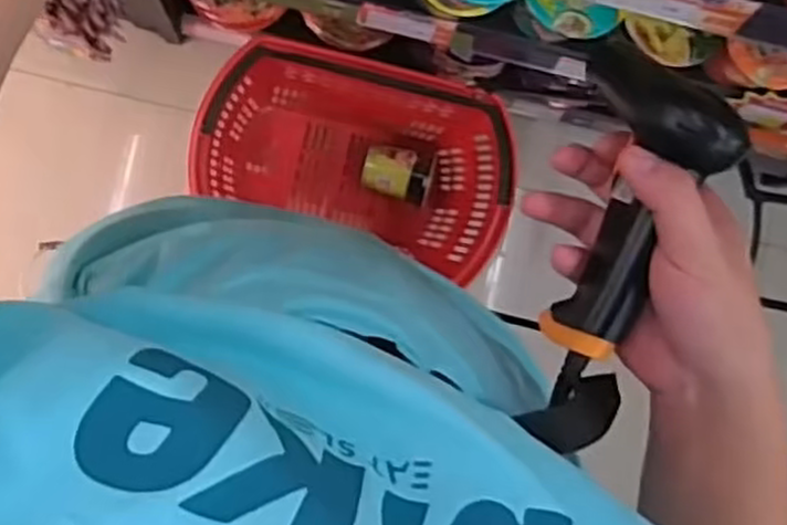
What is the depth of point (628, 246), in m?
0.398
